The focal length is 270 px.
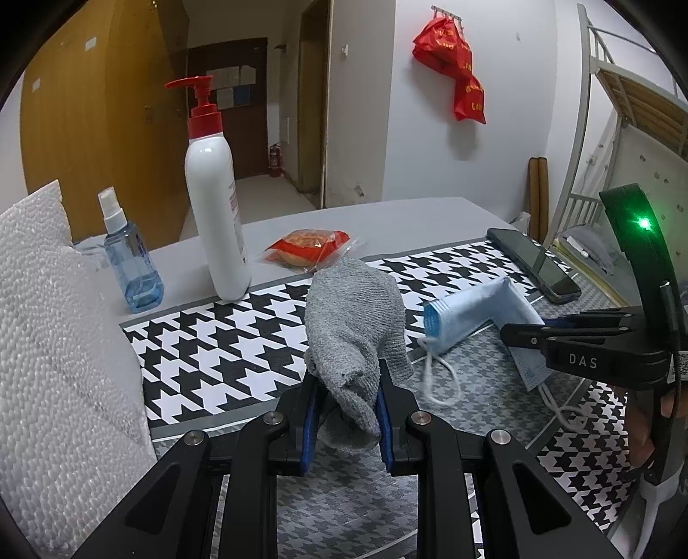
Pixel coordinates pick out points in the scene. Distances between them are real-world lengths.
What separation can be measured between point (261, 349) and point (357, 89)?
5.014 feet

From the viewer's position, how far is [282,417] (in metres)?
0.075

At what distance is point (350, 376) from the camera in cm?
8.7

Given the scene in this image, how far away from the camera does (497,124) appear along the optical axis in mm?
1179

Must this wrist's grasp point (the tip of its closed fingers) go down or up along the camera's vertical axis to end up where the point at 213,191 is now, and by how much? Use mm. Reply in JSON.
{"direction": "up", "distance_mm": 113}

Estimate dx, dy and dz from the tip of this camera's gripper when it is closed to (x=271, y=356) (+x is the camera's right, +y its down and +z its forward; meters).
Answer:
(-0.054, 0.007, 0.056)

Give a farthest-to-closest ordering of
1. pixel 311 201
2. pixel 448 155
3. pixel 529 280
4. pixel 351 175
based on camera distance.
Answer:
1. pixel 311 201
2. pixel 351 175
3. pixel 448 155
4. pixel 529 280

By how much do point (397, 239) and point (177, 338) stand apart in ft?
0.889

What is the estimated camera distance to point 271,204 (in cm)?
237.8

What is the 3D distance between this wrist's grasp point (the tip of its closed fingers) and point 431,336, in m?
0.082

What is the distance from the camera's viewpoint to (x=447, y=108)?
103.1 cm

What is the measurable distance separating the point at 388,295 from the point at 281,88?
3.578 meters

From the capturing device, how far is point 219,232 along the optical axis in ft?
0.604

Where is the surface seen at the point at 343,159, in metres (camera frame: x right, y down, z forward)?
(-0.018, -0.896, 1.528)

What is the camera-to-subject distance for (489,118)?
1134mm

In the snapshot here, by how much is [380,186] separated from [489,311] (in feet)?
3.908

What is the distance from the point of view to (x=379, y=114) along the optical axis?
1.041m

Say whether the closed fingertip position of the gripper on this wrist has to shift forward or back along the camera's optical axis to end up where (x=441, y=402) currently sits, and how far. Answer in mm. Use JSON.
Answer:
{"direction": "forward", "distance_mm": 31}

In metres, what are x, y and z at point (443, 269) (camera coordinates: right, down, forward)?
(0.108, -0.033, 0.280)

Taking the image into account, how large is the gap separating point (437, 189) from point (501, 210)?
2.442ft

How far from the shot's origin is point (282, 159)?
9.952ft

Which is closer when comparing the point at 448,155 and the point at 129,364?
the point at 129,364

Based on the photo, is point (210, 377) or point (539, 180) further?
point (539, 180)

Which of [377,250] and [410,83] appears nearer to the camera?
[377,250]

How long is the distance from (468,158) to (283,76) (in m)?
2.501

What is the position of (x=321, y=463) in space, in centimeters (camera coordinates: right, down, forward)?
(-1.4, 9.3, 13.0)

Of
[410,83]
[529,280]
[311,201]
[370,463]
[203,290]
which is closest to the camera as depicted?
[370,463]
